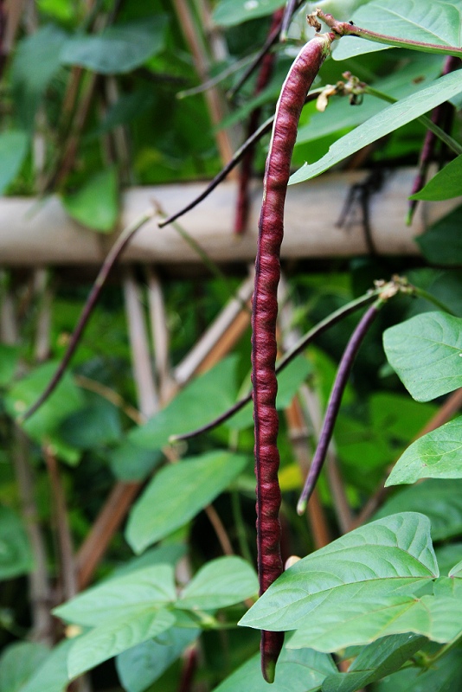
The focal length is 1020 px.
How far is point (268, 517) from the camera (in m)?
0.338
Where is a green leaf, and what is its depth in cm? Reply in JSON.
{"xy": [349, 585], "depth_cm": 32.0}
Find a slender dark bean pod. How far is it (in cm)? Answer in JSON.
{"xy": [269, 319], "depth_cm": 32.4}
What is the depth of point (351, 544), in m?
0.338
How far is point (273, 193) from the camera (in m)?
0.321
